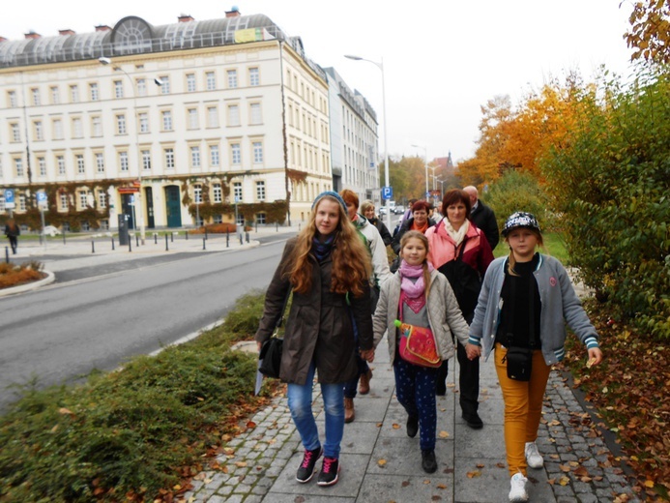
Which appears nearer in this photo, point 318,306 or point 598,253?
point 318,306

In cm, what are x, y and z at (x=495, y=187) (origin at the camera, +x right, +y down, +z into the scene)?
(744, -298, 2436)

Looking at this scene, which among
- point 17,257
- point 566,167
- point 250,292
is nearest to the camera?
point 566,167

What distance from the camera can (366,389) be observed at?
17.5 feet

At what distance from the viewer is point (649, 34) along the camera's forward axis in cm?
542

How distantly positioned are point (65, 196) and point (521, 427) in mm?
61013

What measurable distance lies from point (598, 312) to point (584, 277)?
0.74 metres

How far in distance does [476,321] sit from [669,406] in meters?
2.23

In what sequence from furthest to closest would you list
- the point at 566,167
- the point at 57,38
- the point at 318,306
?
the point at 57,38 > the point at 566,167 > the point at 318,306

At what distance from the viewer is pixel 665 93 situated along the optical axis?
5289 mm

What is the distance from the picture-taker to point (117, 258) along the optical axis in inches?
961

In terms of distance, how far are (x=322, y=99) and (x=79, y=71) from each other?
2757 centimetres

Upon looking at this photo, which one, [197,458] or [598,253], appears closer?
[197,458]

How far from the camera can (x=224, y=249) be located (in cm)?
2805

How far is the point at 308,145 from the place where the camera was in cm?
5972

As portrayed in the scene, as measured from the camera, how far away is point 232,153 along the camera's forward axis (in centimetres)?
5262

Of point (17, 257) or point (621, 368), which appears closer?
point (621, 368)

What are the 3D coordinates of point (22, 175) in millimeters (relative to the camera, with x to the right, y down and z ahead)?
(-34046, -8274, 57312)

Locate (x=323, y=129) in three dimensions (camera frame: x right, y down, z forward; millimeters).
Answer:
(-1470, -15500, 66625)

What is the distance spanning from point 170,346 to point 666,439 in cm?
477

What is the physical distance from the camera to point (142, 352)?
7.82m

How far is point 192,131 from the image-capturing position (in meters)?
53.3

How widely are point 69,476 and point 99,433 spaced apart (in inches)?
14.2
